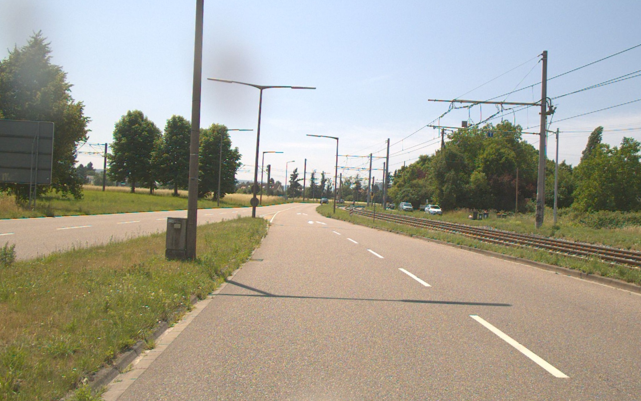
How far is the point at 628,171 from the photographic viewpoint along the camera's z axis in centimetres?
5881

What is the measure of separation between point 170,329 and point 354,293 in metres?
3.78

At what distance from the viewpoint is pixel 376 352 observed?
6222mm

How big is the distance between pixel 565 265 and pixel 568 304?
215 inches

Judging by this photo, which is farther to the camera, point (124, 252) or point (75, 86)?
point (75, 86)

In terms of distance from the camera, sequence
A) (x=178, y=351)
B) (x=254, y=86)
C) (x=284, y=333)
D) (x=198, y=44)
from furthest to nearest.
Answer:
(x=254, y=86) > (x=198, y=44) > (x=284, y=333) > (x=178, y=351)

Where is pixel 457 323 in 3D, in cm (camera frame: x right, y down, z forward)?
(176, 150, 770)

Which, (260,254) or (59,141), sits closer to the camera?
(260,254)

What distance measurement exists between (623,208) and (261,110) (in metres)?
38.5

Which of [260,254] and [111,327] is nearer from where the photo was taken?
[111,327]

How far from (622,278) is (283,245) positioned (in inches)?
449

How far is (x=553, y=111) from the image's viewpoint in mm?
36365

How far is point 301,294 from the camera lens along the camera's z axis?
9937 mm

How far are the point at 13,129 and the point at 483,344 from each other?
104 ft

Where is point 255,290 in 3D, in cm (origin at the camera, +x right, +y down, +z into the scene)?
(-110, 146, 1034)

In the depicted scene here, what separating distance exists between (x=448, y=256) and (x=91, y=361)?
14.1 meters

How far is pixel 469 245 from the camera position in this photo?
839 inches

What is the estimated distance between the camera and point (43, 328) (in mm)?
5943

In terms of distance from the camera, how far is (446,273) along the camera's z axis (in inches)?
518

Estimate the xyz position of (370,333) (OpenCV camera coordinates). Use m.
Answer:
(0.58, 1.47, 7.02)

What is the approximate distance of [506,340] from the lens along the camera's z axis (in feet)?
22.3

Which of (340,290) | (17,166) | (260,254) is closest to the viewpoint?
(340,290)

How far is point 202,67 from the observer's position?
1346 cm
